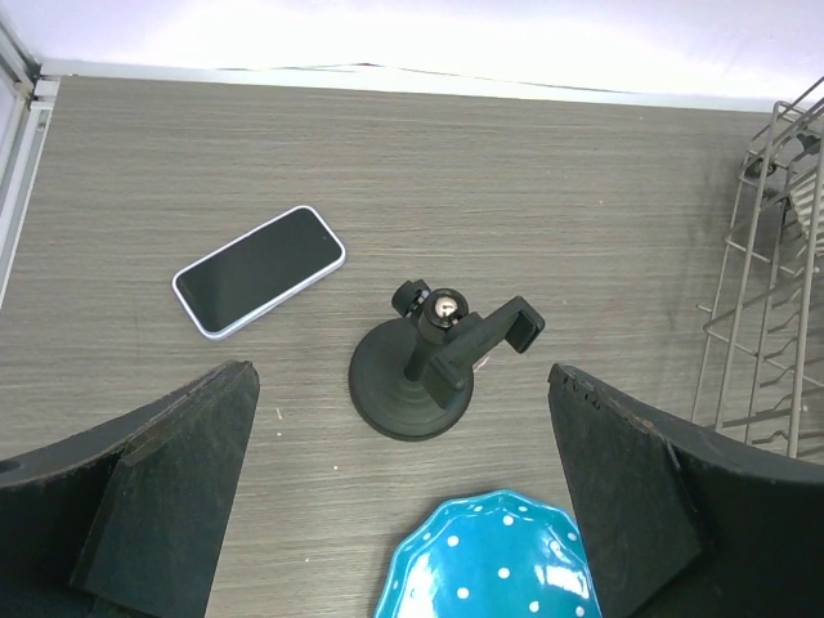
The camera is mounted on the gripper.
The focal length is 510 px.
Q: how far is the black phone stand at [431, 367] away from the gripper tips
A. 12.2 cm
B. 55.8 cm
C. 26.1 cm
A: A.
